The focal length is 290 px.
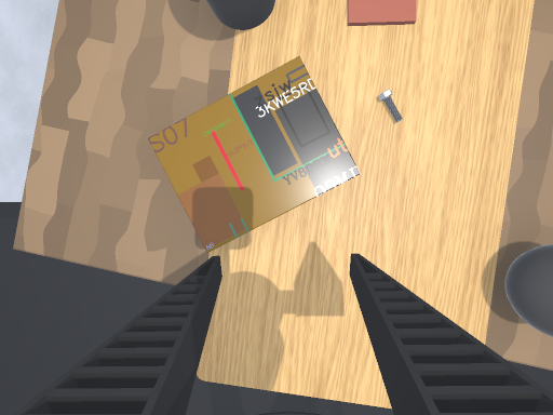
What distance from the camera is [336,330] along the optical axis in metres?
0.247

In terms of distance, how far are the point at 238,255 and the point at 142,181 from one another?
0.341 feet

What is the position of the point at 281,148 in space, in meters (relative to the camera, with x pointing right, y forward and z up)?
(0.004, 0.225, 0.045)

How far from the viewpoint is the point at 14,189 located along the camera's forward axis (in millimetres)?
515

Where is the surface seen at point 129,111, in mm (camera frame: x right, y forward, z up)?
(-125, 251, 81)

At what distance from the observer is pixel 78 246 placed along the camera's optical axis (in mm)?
255

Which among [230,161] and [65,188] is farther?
[65,188]

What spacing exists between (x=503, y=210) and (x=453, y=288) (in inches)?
2.96

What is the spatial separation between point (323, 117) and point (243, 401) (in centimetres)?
130.6

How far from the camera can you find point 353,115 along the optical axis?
24.2cm

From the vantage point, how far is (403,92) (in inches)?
9.46

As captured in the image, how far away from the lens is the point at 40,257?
1217 mm

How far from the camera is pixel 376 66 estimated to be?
0.790 ft

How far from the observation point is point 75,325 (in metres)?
1.217

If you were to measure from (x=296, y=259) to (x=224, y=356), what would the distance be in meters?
0.103

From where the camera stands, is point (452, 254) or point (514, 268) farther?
point (452, 254)

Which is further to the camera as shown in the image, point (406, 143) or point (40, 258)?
point (40, 258)
